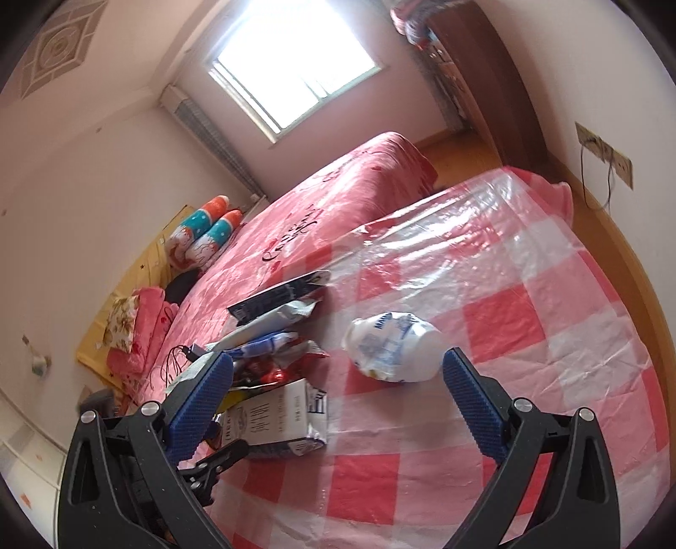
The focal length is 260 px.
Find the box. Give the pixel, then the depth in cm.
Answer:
(275, 418), 20.1 cm

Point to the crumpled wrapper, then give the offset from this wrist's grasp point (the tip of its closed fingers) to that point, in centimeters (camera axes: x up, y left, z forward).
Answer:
(391, 346), offset (-1.6, -3.9, 6.8)

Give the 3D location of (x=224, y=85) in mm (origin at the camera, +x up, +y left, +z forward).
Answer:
(2115, 1262, 2043)

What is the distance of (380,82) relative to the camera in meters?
1.826

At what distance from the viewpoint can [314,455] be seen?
0.185m

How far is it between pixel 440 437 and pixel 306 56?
282.6 cm

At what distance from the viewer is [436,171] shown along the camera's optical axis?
1.521m

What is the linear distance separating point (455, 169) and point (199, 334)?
177.4cm

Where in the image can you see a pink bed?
[321, 203]

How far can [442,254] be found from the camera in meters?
0.256

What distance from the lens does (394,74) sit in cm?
172.6

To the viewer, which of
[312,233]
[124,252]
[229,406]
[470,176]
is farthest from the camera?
[124,252]

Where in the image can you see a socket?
(609, 154)

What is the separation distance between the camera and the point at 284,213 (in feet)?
4.517

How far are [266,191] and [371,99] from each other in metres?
1.663

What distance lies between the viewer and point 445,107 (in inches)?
69.32

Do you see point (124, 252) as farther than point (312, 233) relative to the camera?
Yes

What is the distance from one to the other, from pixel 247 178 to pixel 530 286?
315.7 centimetres

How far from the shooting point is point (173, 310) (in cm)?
162.2

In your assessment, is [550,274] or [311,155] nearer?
[550,274]

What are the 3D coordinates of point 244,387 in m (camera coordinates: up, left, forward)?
(-0.104, 0.093, 0.223)
